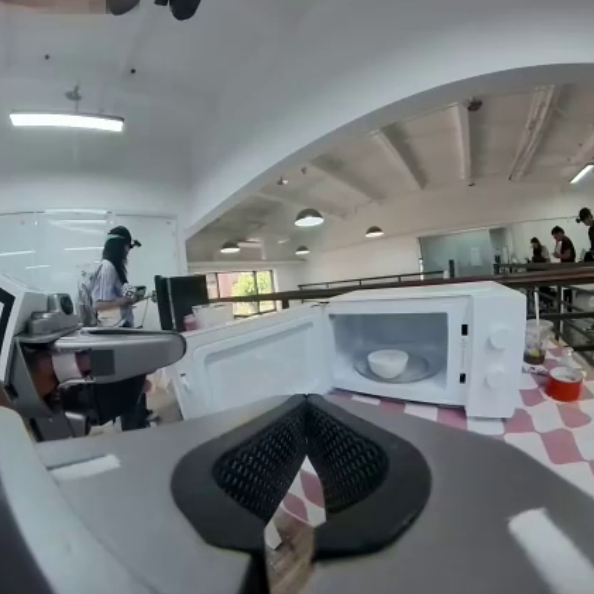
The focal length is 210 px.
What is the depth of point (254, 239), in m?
5.768
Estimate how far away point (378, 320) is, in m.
0.696
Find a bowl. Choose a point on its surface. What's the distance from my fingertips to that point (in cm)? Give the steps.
Where the fingertips would meet: pixel (295, 382), depth ≈ 10.7 cm
Bowl: pixel (390, 364), depth ≈ 48.3 cm
Ahead = object depth - fingertip depth = 48.3 - 10.7 = 37.6 cm
Right of the fingertips ≈ 20.5 cm
Down from the fingertips ≈ 14.8 cm
Distance = sqrt(ahead^2 + right^2 + down^2) = sqrt(37.6^2 + 20.5^2 + 14.8^2) = 45.3 cm
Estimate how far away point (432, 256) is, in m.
5.499
